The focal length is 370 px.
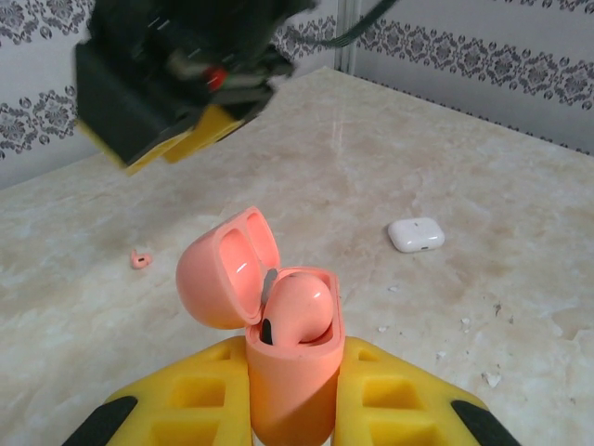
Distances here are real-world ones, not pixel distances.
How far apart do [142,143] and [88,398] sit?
243mm

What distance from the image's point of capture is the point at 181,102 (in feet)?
0.533

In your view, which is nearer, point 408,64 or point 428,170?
point 428,170

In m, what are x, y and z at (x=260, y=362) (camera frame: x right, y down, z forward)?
(-0.006, 0.027, 0.071)

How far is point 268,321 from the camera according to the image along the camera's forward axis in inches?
3.03

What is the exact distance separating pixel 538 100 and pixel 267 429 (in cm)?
77.1

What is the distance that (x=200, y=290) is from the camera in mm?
72

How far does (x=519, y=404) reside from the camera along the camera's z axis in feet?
0.951

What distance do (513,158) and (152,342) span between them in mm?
565

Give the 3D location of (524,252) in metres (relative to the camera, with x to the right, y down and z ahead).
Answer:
(0.267, 0.030, 0.413)

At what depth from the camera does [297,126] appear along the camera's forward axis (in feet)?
2.106

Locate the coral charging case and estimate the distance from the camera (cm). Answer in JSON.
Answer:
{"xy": [289, 391], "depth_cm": 7.1}

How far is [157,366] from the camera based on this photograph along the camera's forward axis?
0.318 metres

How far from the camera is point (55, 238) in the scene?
438 mm

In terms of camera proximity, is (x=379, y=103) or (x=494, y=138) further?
(x=379, y=103)

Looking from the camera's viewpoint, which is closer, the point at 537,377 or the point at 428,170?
the point at 537,377

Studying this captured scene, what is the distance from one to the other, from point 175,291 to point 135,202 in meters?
0.173

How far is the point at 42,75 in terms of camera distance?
1.630 feet
